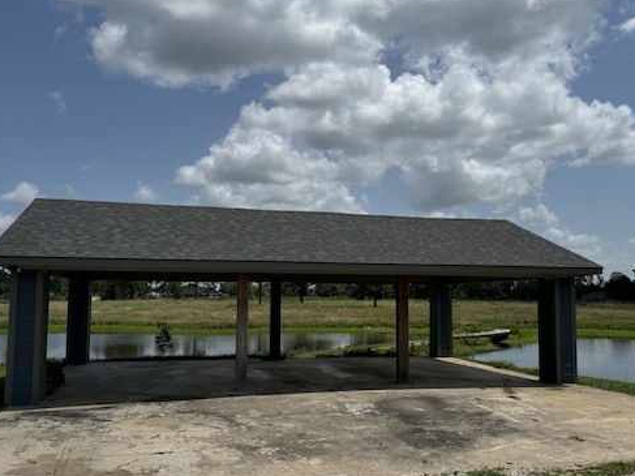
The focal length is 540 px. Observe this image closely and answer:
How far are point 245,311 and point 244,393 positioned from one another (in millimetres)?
1612

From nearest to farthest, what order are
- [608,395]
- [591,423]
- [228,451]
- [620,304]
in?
[228,451] < [591,423] < [608,395] < [620,304]

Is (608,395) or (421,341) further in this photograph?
(421,341)

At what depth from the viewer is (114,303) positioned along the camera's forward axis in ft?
202

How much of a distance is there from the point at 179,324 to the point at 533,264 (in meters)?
30.1

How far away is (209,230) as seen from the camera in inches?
472

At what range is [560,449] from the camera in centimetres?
659

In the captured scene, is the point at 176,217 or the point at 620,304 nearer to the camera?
the point at 176,217

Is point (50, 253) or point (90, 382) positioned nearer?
point (50, 253)

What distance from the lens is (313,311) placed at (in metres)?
47.2

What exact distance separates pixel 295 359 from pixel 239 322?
585cm

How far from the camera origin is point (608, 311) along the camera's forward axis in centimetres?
5127

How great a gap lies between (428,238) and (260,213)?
4.25m

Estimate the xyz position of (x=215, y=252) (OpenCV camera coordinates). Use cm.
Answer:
(-195, 29, 1053)

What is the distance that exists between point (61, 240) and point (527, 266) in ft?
30.5

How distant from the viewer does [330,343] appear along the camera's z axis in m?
27.3

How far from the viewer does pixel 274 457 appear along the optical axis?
248 inches

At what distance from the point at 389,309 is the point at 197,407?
132 feet

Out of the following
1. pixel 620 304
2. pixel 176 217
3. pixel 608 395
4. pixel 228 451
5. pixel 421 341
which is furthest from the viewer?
pixel 620 304

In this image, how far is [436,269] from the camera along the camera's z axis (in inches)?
436

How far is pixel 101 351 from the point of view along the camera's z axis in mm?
23362

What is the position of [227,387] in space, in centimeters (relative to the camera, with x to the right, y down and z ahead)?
(-185, 310, 1115)

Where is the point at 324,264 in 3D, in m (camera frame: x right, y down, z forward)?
(0.13, 0.52, 10.61)
